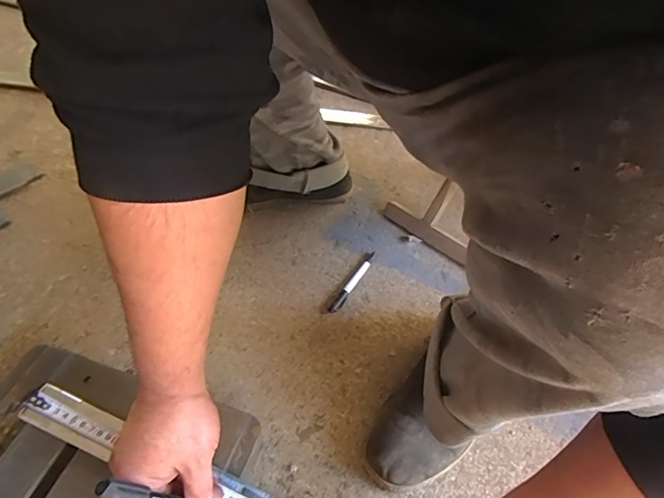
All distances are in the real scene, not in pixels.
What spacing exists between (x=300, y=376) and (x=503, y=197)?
430 mm

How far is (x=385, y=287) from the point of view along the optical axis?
70.2cm

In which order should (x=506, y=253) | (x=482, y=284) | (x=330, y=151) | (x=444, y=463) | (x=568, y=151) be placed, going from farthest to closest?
(x=330, y=151) → (x=444, y=463) → (x=482, y=284) → (x=506, y=253) → (x=568, y=151)

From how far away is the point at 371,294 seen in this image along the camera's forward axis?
692 millimetres

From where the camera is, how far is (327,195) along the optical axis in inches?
32.01

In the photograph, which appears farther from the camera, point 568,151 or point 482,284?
point 482,284

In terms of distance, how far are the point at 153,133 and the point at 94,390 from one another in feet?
1.272

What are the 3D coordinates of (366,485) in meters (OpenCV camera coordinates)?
(0.041, 0.279, 0.516)

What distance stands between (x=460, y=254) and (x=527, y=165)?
51.6cm

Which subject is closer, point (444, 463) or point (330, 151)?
point (444, 463)

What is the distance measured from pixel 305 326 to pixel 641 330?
0.513 m

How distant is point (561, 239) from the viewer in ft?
0.645

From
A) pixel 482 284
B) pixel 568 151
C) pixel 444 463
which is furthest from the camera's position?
pixel 444 463

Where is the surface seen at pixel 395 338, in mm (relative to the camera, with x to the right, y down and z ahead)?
(93, 130, 645)

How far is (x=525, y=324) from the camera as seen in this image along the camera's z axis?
23.2 cm

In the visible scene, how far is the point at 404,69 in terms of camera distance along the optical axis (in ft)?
1.119

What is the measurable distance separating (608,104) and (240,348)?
537 mm

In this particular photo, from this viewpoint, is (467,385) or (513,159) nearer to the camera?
(513,159)

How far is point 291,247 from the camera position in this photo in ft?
2.451

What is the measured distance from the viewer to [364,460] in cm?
53.1

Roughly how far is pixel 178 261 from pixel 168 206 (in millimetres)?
43

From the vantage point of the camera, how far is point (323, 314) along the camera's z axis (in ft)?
2.169

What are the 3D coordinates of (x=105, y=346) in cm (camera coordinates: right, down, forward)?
(-30.5, 13.4, 62.4)
